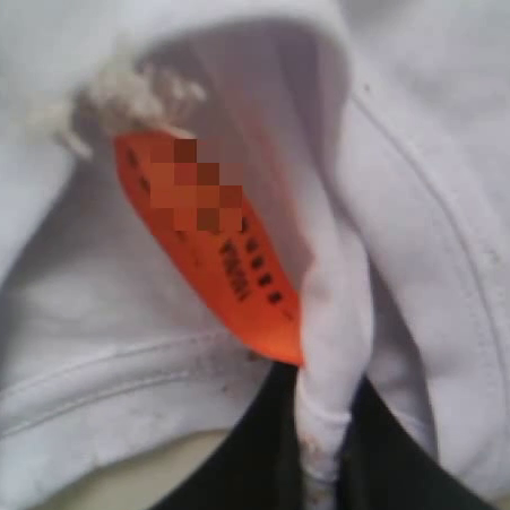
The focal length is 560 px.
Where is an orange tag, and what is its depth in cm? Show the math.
Pixel: (204, 221)
Edge pixels: (181, 271), (256, 215)
Span in the image = √((256 − 181)² + (271 − 215)²) = 94 px
Actual span ≈ 1.8 cm
Distance from the camera = focal length × actual span ÷ span in the image = 560 × 1.8 ÷ 94 = 10.7 cm
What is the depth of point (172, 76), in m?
0.102
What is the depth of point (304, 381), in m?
0.100
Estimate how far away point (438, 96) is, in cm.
11.3
